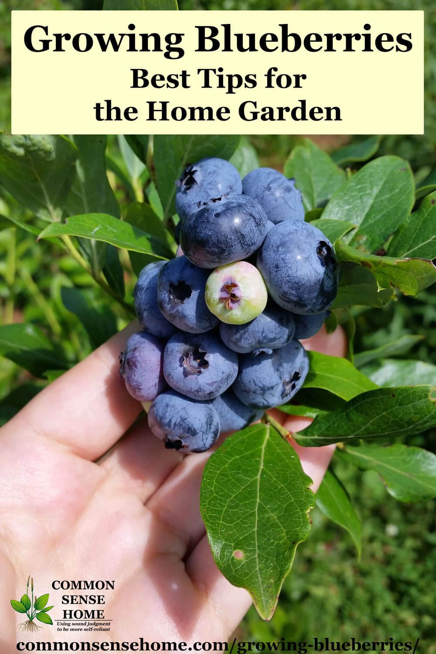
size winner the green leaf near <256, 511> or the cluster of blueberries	the cluster of blueberries
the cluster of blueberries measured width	4.4 cm
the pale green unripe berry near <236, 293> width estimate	1.4 cm
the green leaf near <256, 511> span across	2.6 cm
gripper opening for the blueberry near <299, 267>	2.2 cm
